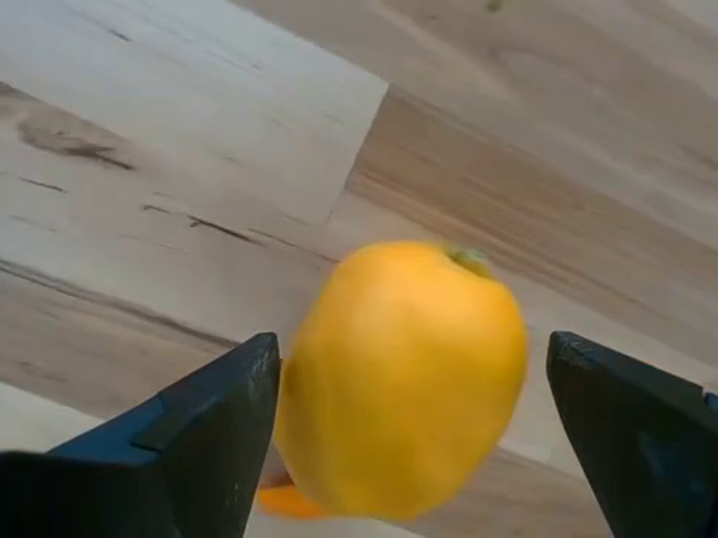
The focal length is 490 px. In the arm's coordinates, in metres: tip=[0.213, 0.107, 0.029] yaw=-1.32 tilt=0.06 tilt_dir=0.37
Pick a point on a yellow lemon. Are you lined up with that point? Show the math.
Yellow lemon: at (406, 375)
Spot straight below the gripper: (424, 353)
Gap right in the image ≈ -0.005 m
Gap up in the image ≈ 0.000 m
Image right, in the arm's axes = (cos(yaw), sin(yaw)) = (cos(-1.32), sin(-1.32)) = (0.248, -0.969)
Image up, in the arm's axes = (-sin(yaw), cos(yaw)) = (0.969, 0.248)
Move = gap right × image right + gap up × image up = -0.005 × (0.248, -0.969) + 0.000 × (0.969, 0.248) = (-0.001, 0.005) m
Target = tip + move = (0.213, 0.107) + (-0.001, 0.005) = (0.212, 0.112) m
Length of the move = √((-0.001)² + 0.005²) = 0.005 m
Lined up (within 0.02 m)? 0.005 < 0.02, so yes
